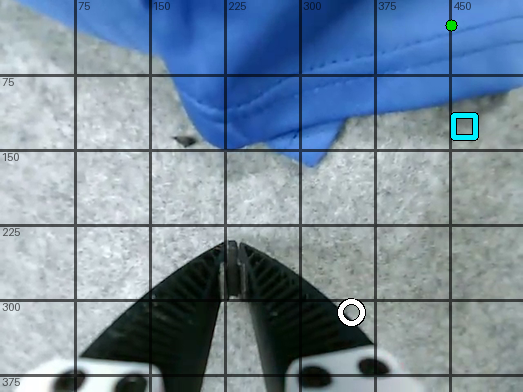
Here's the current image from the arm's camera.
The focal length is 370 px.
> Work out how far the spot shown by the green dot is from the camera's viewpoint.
around 8.8 cm
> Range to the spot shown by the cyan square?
around 11.2 cm
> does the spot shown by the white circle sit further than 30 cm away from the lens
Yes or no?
no
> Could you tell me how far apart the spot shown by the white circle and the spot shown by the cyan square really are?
around 6.8 cm
